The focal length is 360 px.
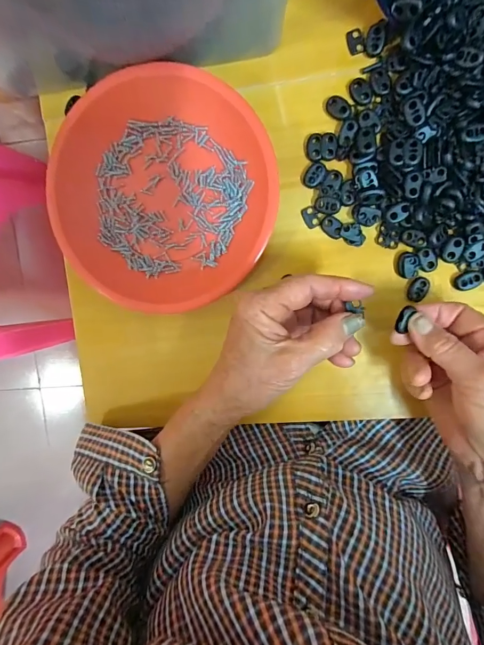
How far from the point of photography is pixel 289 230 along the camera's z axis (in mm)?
313

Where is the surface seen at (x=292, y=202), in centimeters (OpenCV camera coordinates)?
(4.4, -10.4, 31.0)

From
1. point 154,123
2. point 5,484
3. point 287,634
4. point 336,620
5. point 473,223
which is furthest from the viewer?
point 5,484

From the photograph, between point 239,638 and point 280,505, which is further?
point 280,505

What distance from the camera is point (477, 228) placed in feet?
0.927

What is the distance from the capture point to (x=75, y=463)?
30.7 cm

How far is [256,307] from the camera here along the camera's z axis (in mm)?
240

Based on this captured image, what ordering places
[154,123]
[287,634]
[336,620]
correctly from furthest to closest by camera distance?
[154,123], [336,620], [287,634]

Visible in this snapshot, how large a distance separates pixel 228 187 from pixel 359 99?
126mm

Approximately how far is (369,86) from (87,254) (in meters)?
0.274

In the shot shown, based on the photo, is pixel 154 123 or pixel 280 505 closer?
pixel 280 505

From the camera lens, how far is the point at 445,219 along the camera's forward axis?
0.286 meters

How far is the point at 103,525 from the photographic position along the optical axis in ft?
0.982

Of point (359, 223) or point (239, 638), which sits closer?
point (239, 638)

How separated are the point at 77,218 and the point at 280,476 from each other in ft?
0.923

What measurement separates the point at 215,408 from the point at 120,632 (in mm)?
157

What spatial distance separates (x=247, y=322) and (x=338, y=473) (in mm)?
171

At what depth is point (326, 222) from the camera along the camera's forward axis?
30.6cm

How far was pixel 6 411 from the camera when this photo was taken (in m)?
1.234

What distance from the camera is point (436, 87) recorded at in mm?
273

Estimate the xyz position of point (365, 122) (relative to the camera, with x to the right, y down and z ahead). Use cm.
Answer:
(9.9, -16.1, 28.6)

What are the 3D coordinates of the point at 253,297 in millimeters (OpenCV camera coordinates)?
(8, -17, 242)

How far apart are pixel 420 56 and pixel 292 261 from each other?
17.9cm
